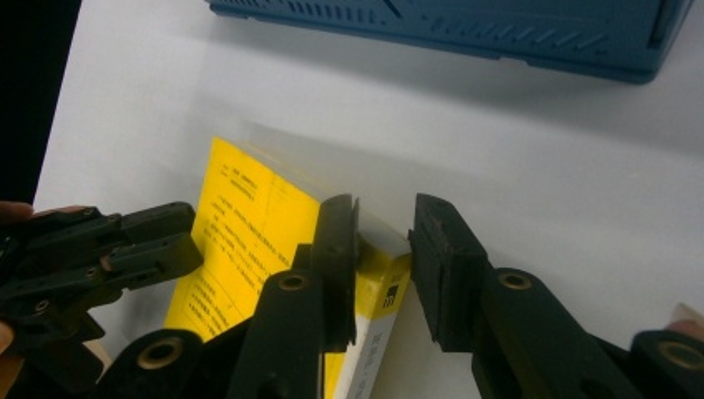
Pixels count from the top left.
What's the camera's distance to the surface at column 678, row 318 in millimeters? Answer: 106 mm
please estimate depth for the surface at column 198, row 238
(in millimeters) Answer: 201 mm
What distance is the surface at column 30, row 343 from the camera at in millimeters? Answer: 168 mm
If you measured straight from the surface at column 678, row 318 to the surface at column 435, row 157 with a ruler, what would you get in millimeters? Answer: 93 mm
Guess how far the surface at column 435, row 157 is from the lens. (in millimeters) Answer: 152 mm
Distance of the surface at column 435, row 248 from the lens in millimeters? Answer: 83 mm
Tell me the distance from the camera to the surface at column 505, row 203. (in millimeters) Answer: 135 mm
Can you tell how far the surface at column 108, row 325 is from the camera in millimeters? Answer: 297 mm
